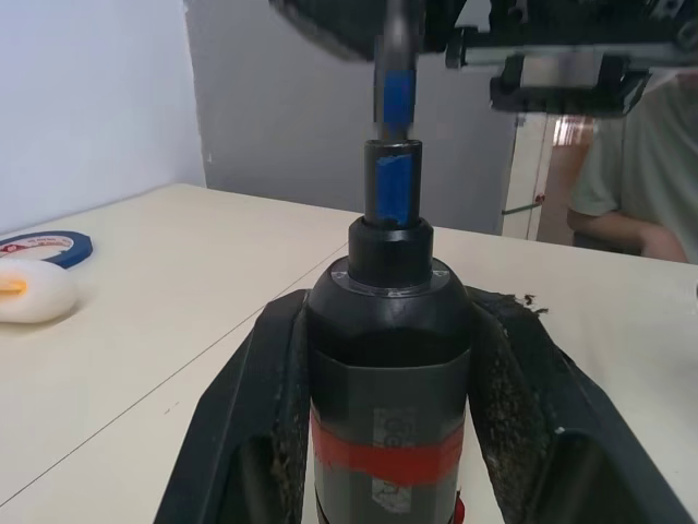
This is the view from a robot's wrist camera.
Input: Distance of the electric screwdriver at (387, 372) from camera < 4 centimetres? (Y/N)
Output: N
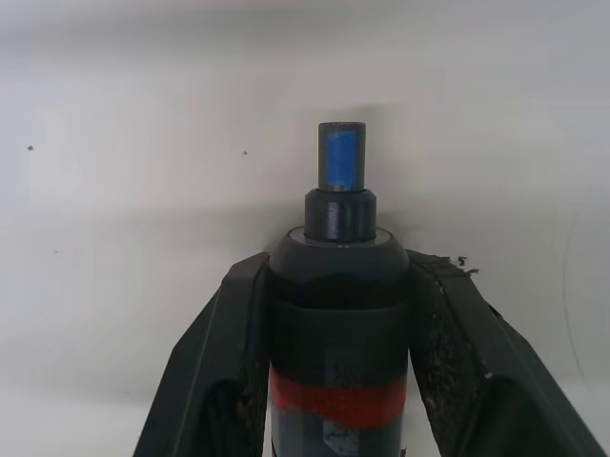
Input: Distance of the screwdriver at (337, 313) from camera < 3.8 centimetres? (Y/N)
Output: N
